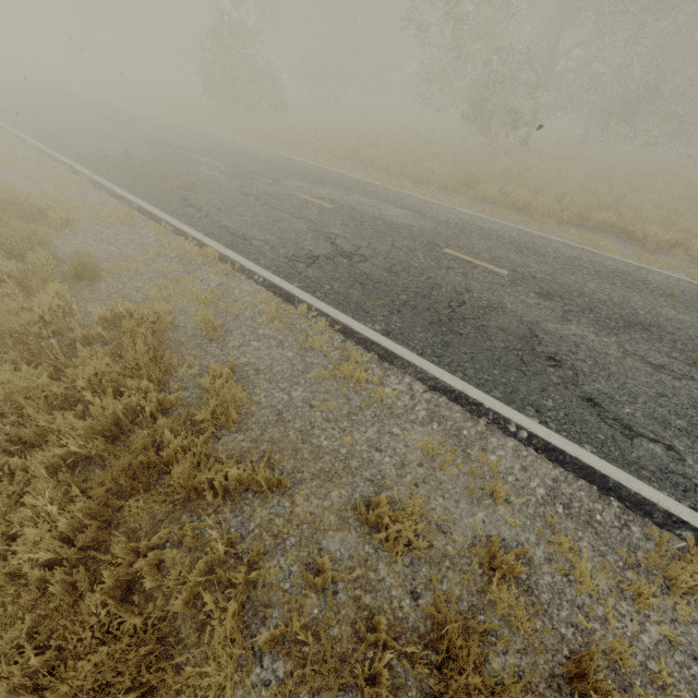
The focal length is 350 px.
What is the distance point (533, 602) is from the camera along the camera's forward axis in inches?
116

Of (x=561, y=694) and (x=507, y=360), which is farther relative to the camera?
(x=507, y=360)

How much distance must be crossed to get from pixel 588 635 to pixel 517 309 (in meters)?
4.64

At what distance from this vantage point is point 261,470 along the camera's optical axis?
329 cm

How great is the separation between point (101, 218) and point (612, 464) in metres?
10.5

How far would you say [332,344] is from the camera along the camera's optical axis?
5.36 metres

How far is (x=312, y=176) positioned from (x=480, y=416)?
10.6m

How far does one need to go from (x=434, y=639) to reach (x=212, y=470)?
2.33 metres

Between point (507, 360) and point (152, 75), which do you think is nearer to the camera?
point (507, 360)

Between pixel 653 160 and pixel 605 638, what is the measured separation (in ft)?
91.7

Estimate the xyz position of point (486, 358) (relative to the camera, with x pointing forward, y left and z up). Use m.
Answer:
(5.12, -2.02, -0.14)

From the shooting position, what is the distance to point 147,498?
3.38 meters

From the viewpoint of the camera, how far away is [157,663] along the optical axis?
2562mm

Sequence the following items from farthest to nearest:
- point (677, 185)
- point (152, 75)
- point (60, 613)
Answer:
point (152, 75)
point (677, 185)
point (60, 613)

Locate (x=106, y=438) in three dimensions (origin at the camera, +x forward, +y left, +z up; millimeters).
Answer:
(3633, 2526, -937)

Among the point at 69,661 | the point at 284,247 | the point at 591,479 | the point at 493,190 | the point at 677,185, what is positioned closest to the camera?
the point at 69,661

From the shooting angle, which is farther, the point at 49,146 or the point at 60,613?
the point at 49,146

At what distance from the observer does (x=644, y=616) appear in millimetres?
2936

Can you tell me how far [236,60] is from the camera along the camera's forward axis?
61.8 feet

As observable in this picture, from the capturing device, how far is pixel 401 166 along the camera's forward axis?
13773mm

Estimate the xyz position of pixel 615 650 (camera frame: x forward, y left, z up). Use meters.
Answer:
(2.70, -2.06, -2.33)

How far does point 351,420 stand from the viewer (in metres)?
4.28
